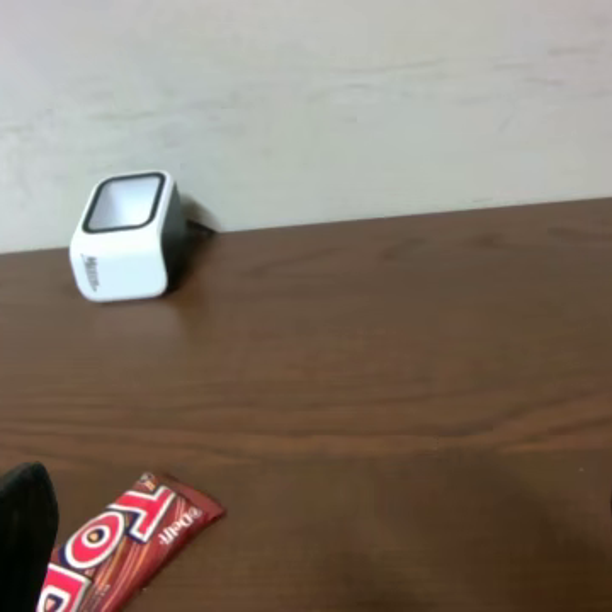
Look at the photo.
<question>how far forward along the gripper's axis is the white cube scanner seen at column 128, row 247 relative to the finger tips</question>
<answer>Approximately 37 centimetres.</answer>
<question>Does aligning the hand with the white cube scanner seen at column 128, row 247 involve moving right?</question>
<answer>No.</answer>
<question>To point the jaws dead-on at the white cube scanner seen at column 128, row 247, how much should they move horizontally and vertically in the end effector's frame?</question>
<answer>17 centimetres to the left, 8 centimetres down.</answer>
